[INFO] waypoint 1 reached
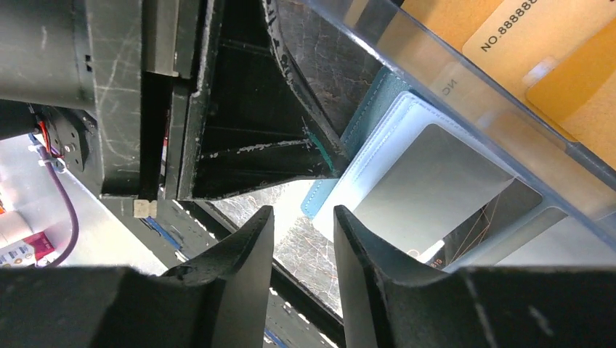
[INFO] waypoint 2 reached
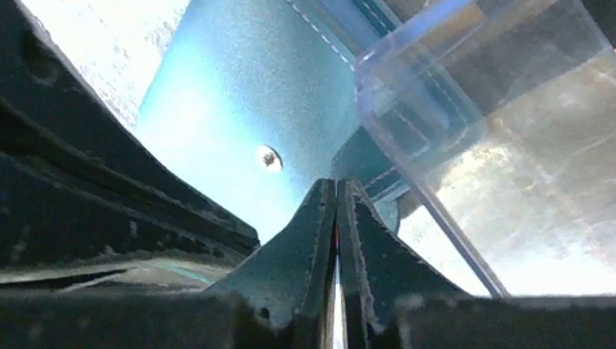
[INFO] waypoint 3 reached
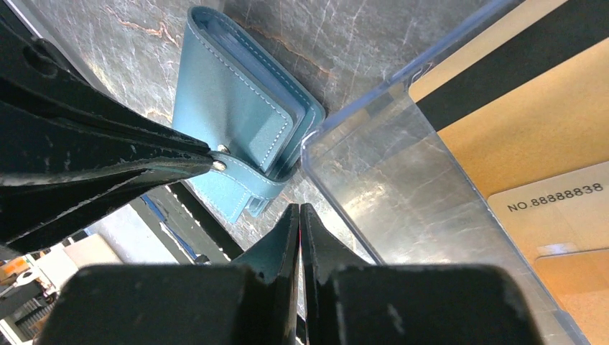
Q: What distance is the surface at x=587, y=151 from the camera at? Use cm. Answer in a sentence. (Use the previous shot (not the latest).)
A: Looking through the camera, the surface at x=587, y=151 is about 12.2cm away.
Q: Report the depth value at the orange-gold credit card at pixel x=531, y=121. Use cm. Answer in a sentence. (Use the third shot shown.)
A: Measured from the camera, the orange-gold credit card at pixel x=531, y=121 is 9.3cm away.
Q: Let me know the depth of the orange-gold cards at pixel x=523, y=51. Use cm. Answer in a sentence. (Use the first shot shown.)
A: The depth of the orange-gold cards at pixel x=523, y=51 is 10.9cm.
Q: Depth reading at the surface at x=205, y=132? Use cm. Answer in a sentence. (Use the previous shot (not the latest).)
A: Relative to the camera, the surface at x=205, y=132 sits at a depth of 17.7cm.
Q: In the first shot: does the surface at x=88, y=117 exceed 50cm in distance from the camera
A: No.
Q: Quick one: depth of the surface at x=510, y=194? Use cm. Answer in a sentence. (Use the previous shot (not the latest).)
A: The depth of the surface at x=510, y=194 is 14.2cm.
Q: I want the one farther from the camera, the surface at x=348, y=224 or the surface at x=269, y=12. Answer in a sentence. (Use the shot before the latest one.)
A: In terms of distance to the camera, between the surface at x=348, y=224 and the surface at x=269, y=12 the larger belongs to the surface at x=269, y=12.
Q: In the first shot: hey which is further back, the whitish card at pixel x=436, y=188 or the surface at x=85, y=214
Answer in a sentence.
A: Of the whitish card at pixel x=436, y=188 and the surface at x=85, y=214, the more distant from the viewpoint is the surface at x=85, y=214.
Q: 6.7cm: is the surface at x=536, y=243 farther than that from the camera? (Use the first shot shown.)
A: Yes.
